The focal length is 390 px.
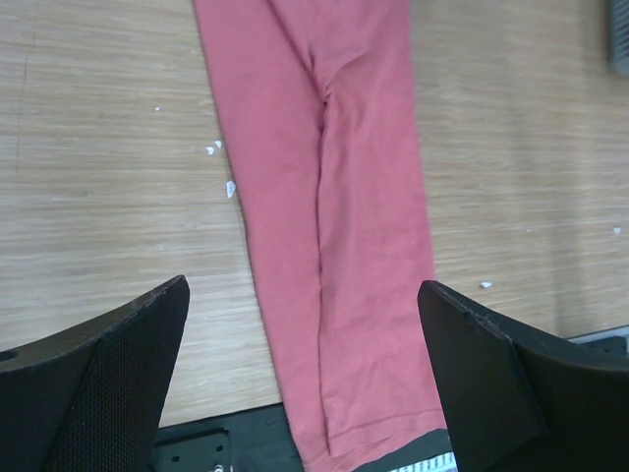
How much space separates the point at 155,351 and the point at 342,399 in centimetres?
34.8

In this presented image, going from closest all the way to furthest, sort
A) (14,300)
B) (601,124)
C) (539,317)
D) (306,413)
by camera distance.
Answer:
1. (14,300)
2. (306,413)
3. (539,317)
4. (601,124)

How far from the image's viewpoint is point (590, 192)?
574mm

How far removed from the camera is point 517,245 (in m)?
0.520

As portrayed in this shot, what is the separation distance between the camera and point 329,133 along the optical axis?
1.363 ft

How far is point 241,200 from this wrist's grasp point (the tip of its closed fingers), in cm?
25.2

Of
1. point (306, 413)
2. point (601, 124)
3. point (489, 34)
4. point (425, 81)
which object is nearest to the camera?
point (306, 413)

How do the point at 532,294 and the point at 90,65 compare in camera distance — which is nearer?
the point at 90,65

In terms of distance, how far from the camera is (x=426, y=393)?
1.502ft

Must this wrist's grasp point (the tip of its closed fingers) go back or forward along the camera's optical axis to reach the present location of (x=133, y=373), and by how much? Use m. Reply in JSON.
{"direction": "back", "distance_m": 0.049}

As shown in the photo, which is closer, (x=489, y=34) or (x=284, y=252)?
(x=284, y=252)

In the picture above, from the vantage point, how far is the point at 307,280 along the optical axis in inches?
16.16

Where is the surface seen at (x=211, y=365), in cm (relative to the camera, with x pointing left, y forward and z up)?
(10.1, 37.6, -12.4)

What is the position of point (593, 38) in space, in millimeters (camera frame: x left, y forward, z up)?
(-417, 573, 299)

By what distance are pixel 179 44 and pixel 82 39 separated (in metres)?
0.081

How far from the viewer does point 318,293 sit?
41.6 centimetres

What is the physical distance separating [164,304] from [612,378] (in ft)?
0.374

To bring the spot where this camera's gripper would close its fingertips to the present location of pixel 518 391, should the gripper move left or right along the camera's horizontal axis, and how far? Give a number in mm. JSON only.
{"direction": "right", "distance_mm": 46}

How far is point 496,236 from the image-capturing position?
1.661 feet

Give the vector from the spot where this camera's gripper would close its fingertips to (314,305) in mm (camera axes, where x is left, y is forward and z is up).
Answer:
(-3, 265, -54)

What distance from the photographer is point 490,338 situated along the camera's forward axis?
0.299ft

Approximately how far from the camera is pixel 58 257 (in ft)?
1.078

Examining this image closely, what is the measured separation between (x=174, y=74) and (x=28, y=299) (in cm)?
23.6

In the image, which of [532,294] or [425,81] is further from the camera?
[532,294]

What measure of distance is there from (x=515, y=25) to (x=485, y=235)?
11.39 inches

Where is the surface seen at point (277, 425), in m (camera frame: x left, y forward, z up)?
(0.039, 0.399, -0.195)

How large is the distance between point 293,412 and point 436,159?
13.11 inches
